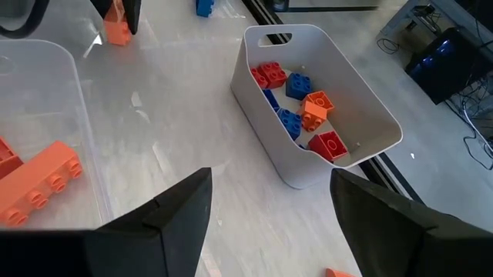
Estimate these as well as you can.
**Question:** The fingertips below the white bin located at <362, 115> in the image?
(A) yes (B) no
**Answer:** (A) yes

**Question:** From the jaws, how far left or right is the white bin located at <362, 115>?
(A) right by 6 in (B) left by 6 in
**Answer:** (A) right by 6 in

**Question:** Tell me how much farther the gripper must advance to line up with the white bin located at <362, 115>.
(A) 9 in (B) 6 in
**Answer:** (A) 9 in

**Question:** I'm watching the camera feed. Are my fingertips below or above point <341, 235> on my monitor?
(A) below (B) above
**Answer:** (B) above

